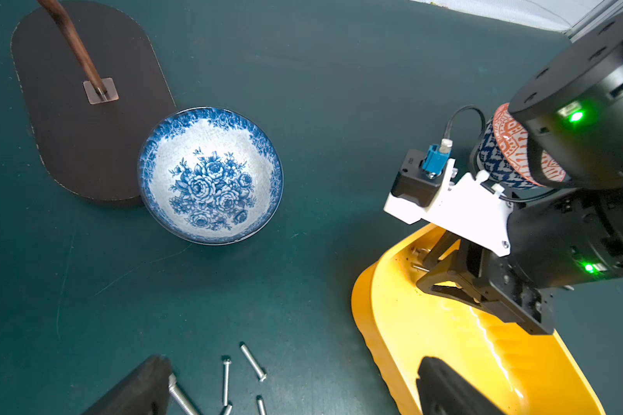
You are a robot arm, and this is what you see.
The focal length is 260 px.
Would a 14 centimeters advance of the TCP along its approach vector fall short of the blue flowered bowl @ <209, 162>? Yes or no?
Yes

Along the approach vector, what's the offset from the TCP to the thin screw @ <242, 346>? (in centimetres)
It's 9.9 centimeters.

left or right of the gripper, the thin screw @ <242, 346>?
From what I can see, left.

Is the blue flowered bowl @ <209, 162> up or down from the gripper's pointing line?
Shift up.

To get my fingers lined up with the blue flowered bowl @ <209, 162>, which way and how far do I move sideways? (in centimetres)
It comes to 8.4 centimeters to the left.

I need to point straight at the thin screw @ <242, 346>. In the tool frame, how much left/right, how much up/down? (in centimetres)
Move 4.6 centimeters to the left and 10.6 centimeters down.

